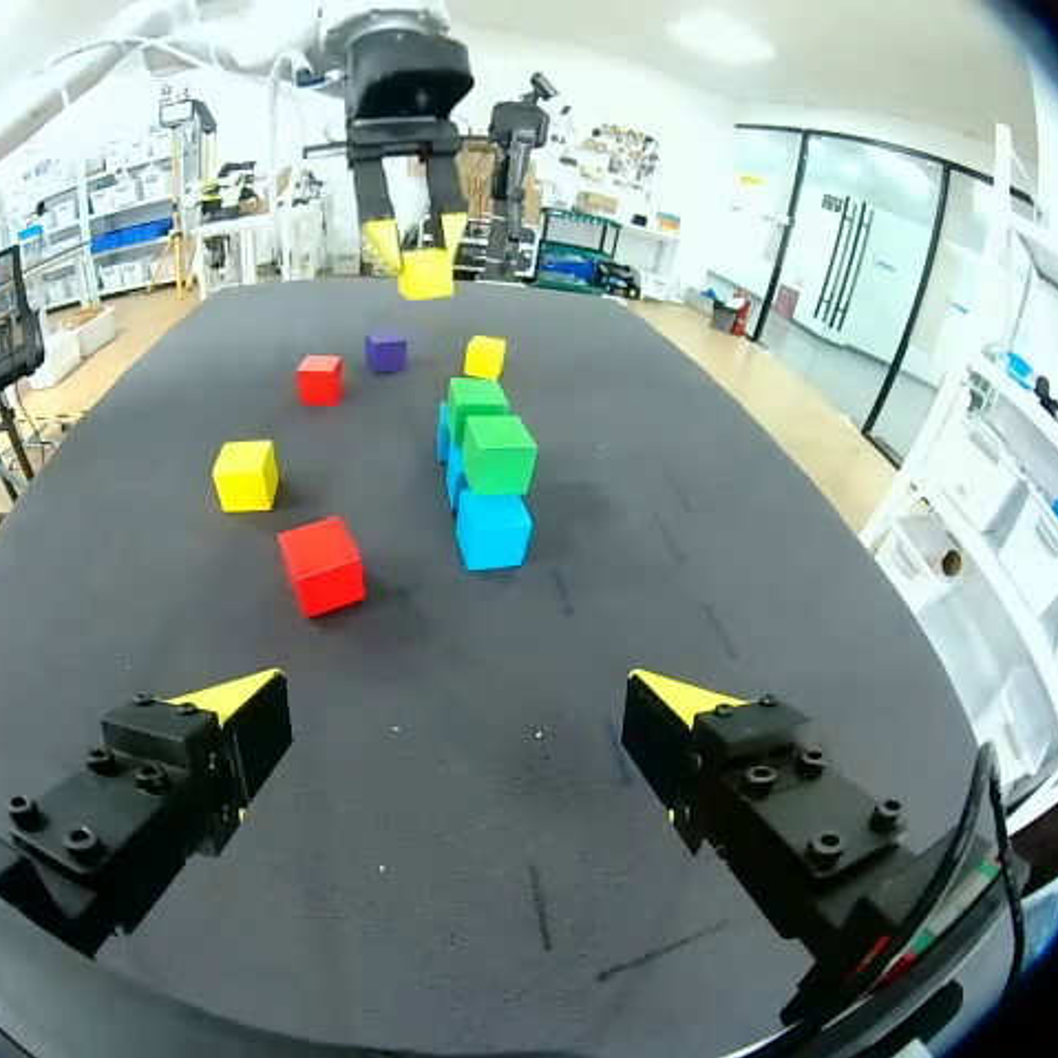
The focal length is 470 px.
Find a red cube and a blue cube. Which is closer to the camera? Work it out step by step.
Red cube: at (319, 551), depth ≈ 19.7 cm
Blue cube: at (491, 529), depth ≈ 22.3 cm
Depths: 19.7 < 22.3
Closer: red cube
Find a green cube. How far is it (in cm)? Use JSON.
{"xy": [500, 451], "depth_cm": 21.9}
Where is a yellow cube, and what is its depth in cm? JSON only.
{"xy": [246, 469], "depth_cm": 23.3}
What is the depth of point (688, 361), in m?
0.546
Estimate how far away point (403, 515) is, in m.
0.263
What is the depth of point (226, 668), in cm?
17.6
